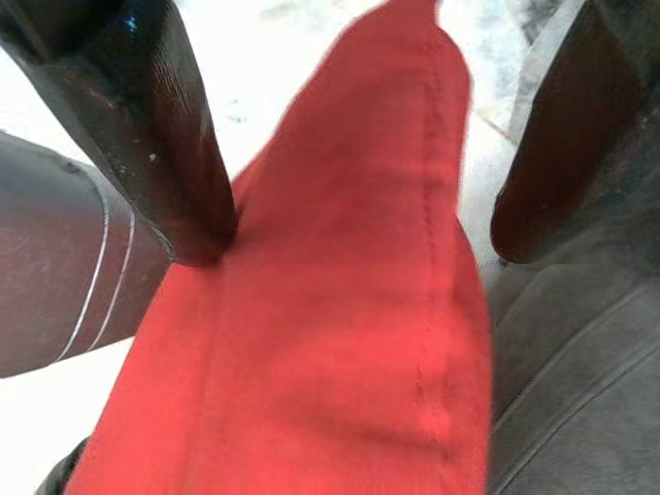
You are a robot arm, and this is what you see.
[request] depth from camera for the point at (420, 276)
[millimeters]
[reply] Around 71 mm
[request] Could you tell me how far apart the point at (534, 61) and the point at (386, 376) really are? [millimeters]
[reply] Around 789 mm
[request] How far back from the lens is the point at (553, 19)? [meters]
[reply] Around 0.686 m
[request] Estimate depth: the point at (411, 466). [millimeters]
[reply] Around 59 mm
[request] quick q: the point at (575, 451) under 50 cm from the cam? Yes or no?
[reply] Yes
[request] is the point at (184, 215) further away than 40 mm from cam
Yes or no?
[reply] Yes
